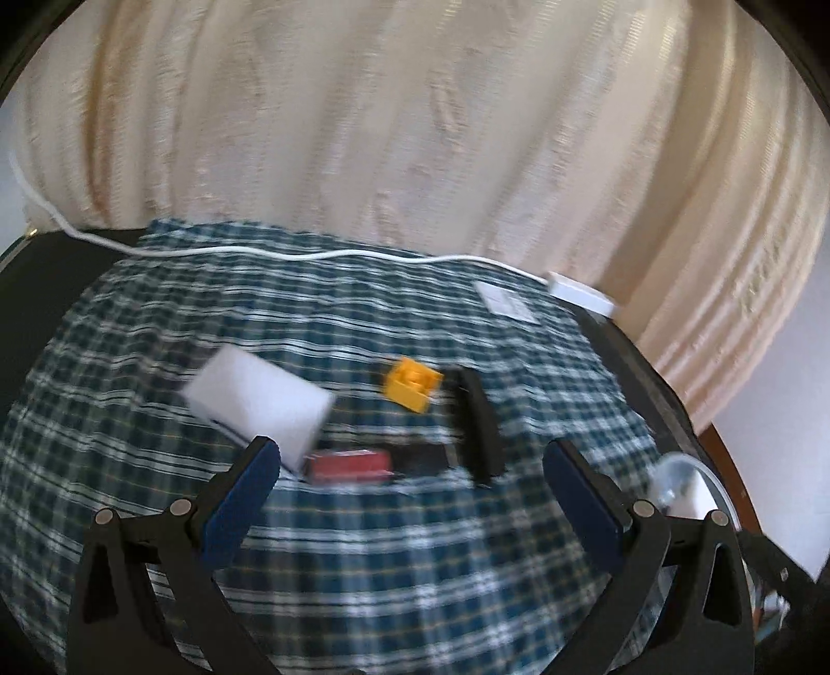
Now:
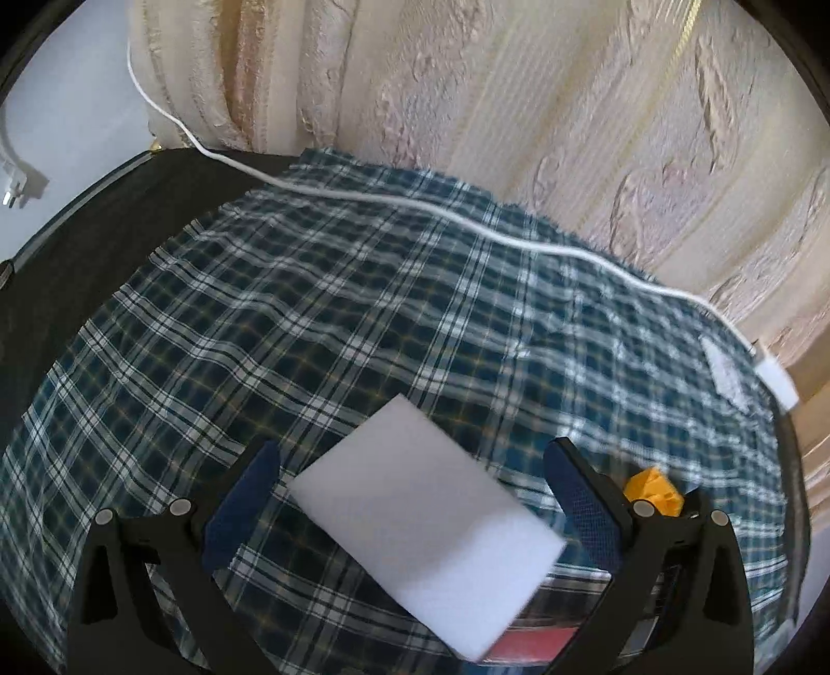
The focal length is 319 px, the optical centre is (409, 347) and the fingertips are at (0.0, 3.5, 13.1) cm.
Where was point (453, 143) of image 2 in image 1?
[253, 196]
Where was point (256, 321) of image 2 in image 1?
[146, 336]
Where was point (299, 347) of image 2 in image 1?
[174, 346]
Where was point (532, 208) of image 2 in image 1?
[314, 230]
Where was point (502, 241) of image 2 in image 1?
[291, 258]
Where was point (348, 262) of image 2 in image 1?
[192, 295]
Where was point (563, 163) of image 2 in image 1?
[330, 191]
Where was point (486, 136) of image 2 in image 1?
[274, 186]
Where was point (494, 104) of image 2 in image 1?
[276, 161]
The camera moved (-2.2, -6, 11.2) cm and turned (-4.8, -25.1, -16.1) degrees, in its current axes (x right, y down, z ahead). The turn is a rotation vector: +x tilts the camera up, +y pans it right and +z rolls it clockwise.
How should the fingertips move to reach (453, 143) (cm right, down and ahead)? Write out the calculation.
In image 1: (253, 196)
Lens distortion: too large to triangulate
Depth by eye ≈ 26.1 cm
Right of the camera ≈ 4.2 cm
Down from the camera ≈ -19.8 cm
Offset = (right, down, depth) − fingertips = (4.2, -19.8, 26.1) − (0.0, 3.5, 13.1) = (4.2, -23.3, 13.0) cm
Would the fingertips close on that exact spot? no
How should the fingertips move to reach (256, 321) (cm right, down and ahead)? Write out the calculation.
In image 1: (146, 336)
Lens distortion: too large to triangulate
Depth by eye ≈ 15.5 cm
Right of the camera ≈ -8.1 cm
Down from the camera ≈ -1.4 cm
Offset = (right, down, depth) − fingertips = (-8.1, -1.4, 15.5) − (0.0, 3.5, 13.1) = (-8.1, -4.9, 2.4) cm
Would the fingertips close on that exact spot? no
